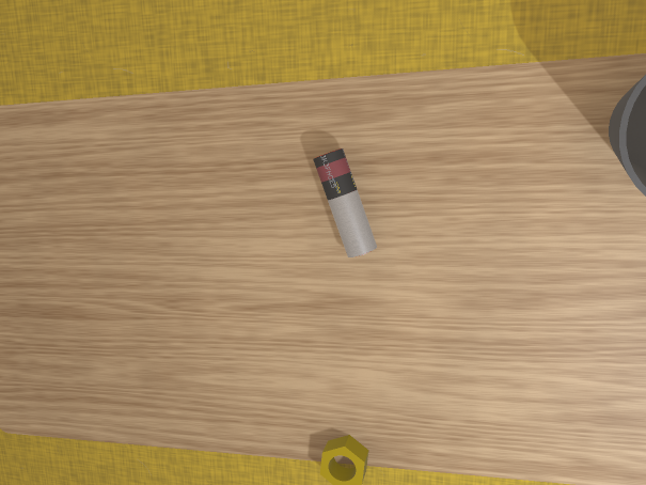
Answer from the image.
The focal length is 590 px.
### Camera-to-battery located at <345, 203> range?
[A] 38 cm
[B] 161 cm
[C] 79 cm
[A] 38 cm

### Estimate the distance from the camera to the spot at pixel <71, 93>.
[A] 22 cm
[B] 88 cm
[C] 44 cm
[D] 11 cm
[C] 44 cm

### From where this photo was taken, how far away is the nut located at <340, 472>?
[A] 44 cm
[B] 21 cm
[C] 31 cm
[A] 44 cm

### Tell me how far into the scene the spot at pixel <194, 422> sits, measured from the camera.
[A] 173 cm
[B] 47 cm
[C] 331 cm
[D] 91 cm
[B] 47 cm

